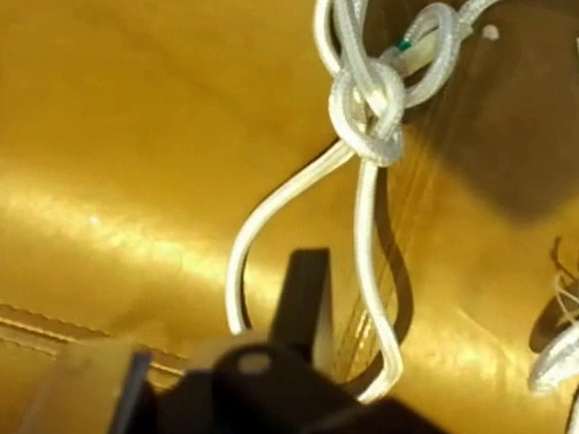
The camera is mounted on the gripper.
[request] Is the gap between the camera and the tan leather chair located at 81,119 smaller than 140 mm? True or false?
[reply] False.
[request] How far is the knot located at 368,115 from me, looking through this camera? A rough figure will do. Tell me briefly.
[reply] About 282 mm from the camera.
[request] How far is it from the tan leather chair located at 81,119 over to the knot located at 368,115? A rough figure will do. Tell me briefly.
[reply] approx 114 mm
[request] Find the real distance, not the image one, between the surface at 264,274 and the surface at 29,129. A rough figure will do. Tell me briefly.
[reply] Best guess: 104 mm.
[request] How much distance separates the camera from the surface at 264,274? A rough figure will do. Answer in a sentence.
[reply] The surface at 264,274 sits about 341 mm away.
